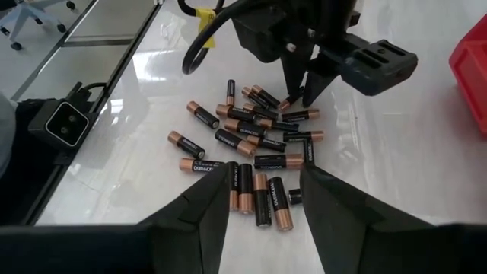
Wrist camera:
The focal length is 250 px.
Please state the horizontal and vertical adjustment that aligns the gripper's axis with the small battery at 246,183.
The in-plane displacement from the gripper axis to the small battery at 246,183 amounts to 0.006 m left and 0.072 m down.
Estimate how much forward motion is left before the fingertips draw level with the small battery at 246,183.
The forward distance from the fingertips along the approach axis to the small battery at 246,183 is 0.111 m.
